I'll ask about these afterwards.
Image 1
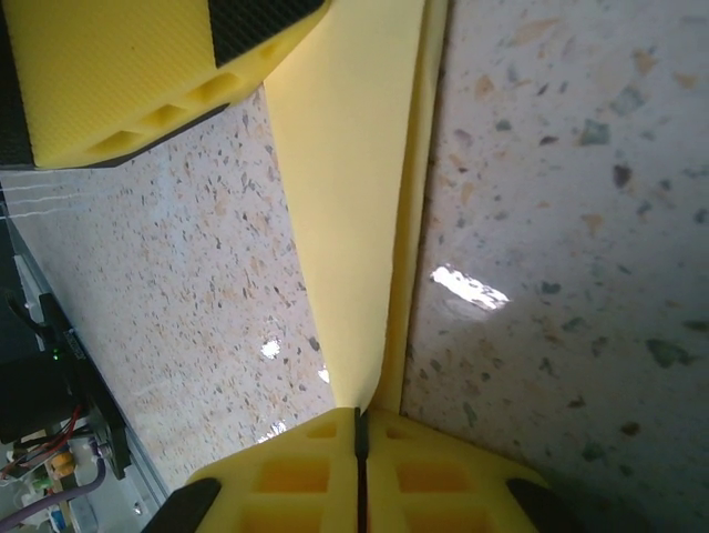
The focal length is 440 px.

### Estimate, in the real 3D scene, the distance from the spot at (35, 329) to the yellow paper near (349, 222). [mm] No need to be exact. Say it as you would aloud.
Four hundred sixty-eight millimetres

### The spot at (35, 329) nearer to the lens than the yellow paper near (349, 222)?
No

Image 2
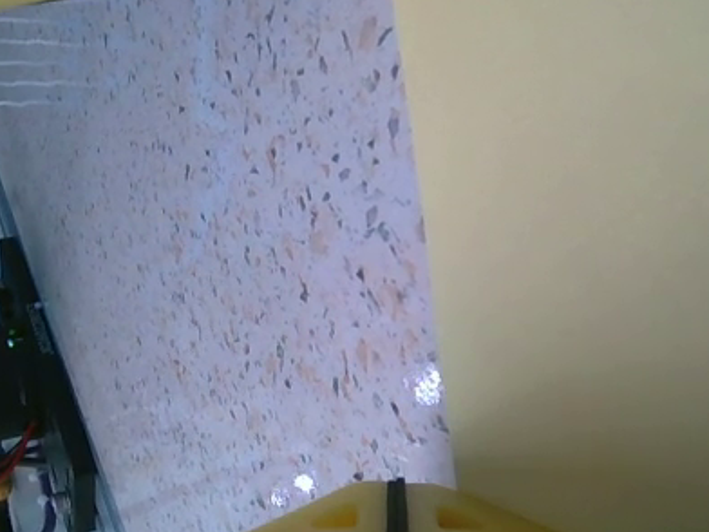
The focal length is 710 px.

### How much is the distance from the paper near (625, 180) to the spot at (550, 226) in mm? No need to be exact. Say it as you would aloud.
Ten millimetres

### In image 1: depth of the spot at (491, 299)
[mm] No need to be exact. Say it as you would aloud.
Sixty-five millimetres

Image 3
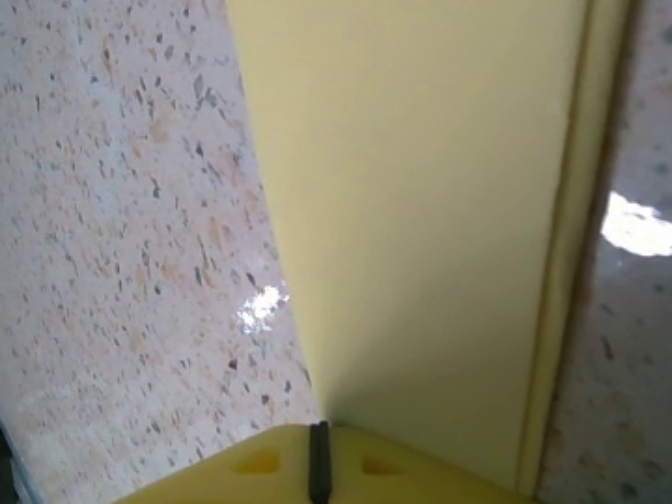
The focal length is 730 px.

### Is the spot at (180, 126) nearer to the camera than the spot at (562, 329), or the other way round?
The spot at (562, 329)

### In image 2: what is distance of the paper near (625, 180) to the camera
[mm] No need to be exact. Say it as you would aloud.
Sixty-two millimetres

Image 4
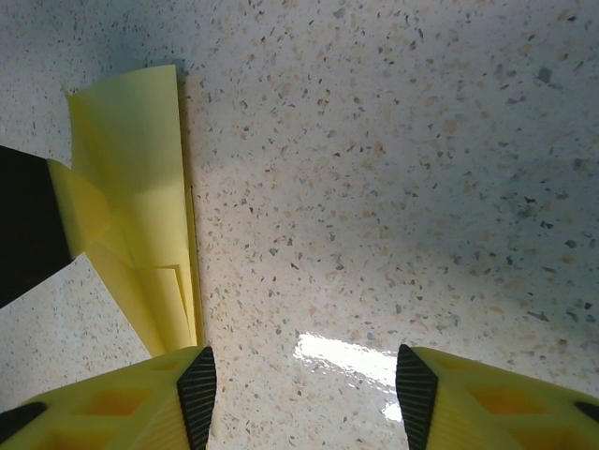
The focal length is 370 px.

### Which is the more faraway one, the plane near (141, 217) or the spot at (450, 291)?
The plane near (141, 217)

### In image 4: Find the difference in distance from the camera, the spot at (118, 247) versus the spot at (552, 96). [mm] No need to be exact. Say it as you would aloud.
One hundred two millimetres

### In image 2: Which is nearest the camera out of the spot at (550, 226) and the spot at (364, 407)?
The spot at (550, 226)

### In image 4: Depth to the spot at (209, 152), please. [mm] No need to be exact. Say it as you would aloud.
One hundred seventy-four millimetres

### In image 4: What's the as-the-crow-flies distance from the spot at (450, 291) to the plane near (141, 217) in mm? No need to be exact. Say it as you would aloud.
One hundred fifty-eight millimetres

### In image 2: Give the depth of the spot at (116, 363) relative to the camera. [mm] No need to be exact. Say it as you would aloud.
Two hundred sixty-four millimetres

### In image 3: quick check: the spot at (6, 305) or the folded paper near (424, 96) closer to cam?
The folded paper near (424, 96)

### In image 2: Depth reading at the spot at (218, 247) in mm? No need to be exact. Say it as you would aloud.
One hundred fifty-eight millimetres

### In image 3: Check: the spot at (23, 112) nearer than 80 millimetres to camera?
No

